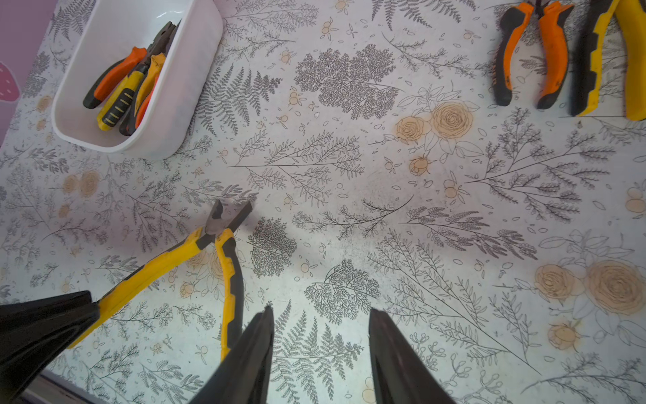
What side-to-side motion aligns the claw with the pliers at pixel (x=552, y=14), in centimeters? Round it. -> 22 centimetres to the right, approximately.
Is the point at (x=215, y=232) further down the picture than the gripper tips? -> No.
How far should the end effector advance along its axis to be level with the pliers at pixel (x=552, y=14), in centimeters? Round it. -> Estimated 20 centimetres.
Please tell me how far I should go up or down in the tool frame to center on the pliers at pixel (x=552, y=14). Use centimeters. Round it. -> Approximately 14 centimetres up.
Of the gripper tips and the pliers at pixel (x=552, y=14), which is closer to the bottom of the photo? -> The gripper tips are closer to the bottom edge than the pliers at pixel (x=552, y=14).
